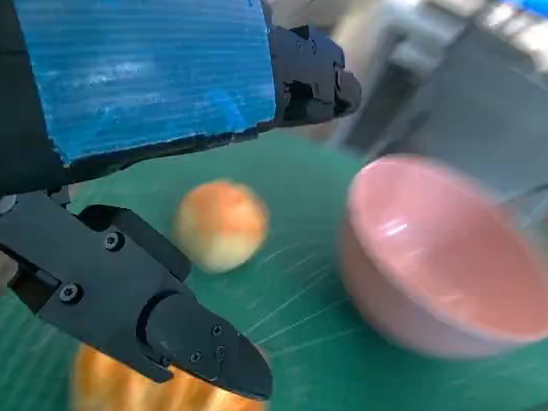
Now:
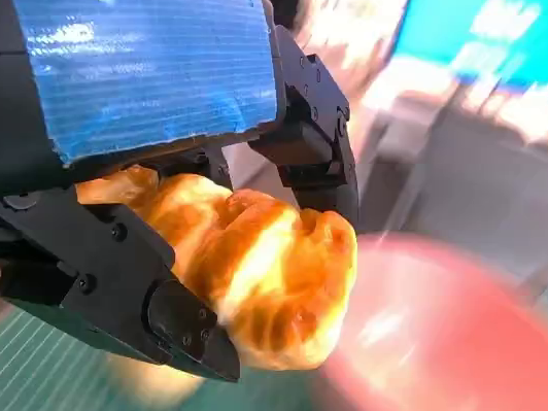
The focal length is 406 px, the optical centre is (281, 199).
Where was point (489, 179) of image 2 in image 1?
[493, 105]
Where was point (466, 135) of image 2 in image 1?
[481, 57]
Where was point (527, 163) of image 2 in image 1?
[533, 93]
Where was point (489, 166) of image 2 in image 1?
[496, 91]
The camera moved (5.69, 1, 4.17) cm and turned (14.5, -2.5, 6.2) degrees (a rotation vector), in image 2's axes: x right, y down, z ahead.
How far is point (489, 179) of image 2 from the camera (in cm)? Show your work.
Same point in image 1: (493, 105)
Lens distortion: small
Corrected for the turn = (493, 105) rotated by (-14.5, 2.5, -6.2) degrees = (503, 185)
Shift in x = 503 - 489 = 14 px
Pixels from centre = 503 - 281 = 222 px
Depth = (focal length · move right - pixels from centre · move ahead) / shift = (406 · 5.69 - 222 · 4.17) / 14 = (2310.14 - 925.74) / 14 = 1384.4 / 14 = 98.9 cm
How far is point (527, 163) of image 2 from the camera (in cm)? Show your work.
Same point in image 1: (533, 93)
Lens distortion: small
Corrected for the turn = (533, 93) rotated by (-14.5, 2.5, -6.2) degrees = (540, 170)
Shift in x = 540 - 527 = 13 px
Pixels from centre = 540 - 281 = 259 px
Depth = (focal length · move right - pixels from centre · move ahead) / shift = (406 · 5.69 - 259 · 4.17) / 13 = (2310.14 - 1080.03) / 13 = 1230.11 / 13 = 94.6 cm
